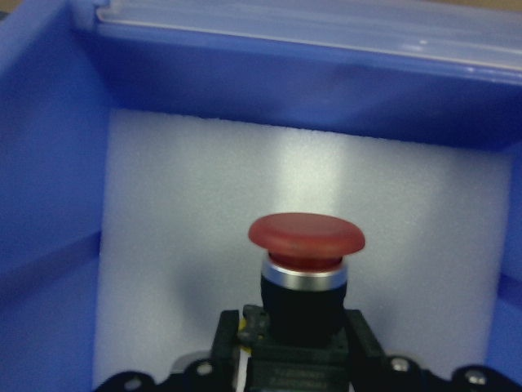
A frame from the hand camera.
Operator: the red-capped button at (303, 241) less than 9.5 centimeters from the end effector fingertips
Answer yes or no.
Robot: Yes
